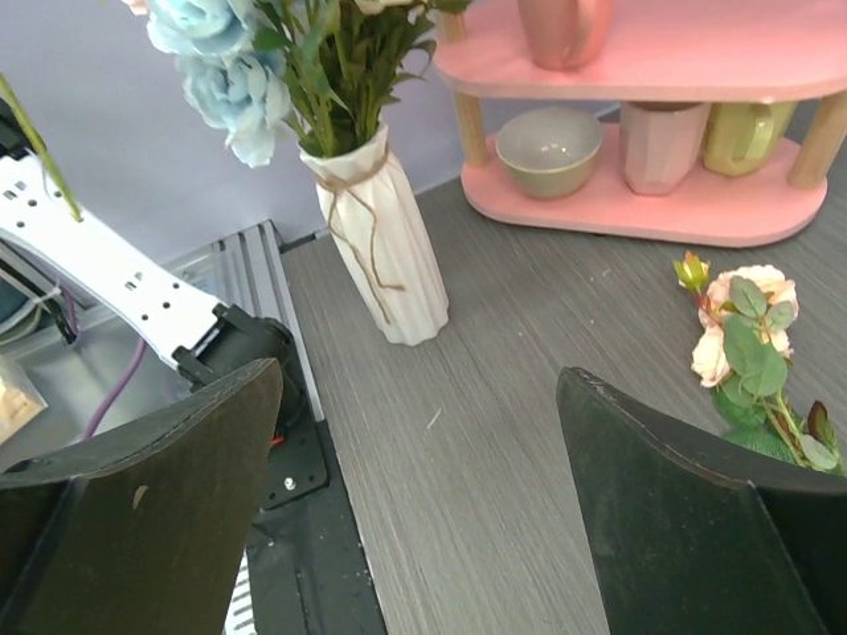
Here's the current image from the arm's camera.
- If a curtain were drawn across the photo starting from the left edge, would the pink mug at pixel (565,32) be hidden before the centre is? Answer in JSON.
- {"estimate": "no"}
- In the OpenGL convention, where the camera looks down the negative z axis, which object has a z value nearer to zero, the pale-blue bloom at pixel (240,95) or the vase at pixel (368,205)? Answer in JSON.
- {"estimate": "the pale-blue bloom"}
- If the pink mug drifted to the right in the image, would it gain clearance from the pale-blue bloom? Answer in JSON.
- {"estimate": "yes"}
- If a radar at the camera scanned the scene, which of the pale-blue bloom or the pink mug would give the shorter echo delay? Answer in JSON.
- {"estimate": "the pale-blue bloom"}
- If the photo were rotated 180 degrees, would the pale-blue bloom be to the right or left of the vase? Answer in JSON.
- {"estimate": "right"}
